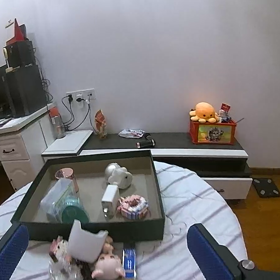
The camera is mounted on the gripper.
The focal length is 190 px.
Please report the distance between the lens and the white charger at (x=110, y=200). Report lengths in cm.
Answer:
About 33.6 centimetres.
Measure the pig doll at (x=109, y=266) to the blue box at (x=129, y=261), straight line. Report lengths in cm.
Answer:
approx 4.0 centimetres
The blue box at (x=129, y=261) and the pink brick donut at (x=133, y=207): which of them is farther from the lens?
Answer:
I think the pink brick donut.
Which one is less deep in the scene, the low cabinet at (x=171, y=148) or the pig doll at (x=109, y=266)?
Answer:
The pig doll, by the look of it.
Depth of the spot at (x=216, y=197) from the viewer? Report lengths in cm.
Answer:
Roughly 38.4 centimetres from the viewpoint.
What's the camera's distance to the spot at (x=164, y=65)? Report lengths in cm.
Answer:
Estimated at 133.7 centimetres.
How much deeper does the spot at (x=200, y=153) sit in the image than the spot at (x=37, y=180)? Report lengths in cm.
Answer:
79.3 centimetres behind.
